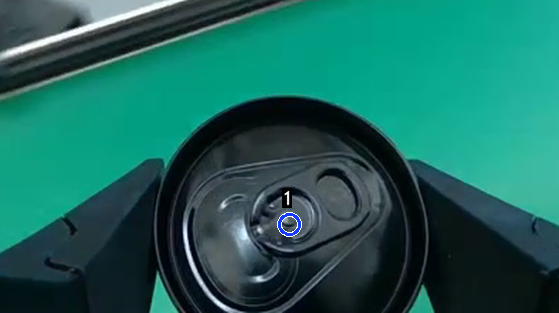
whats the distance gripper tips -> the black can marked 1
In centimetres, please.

About 1.9 centimetres from the black can marked 1.

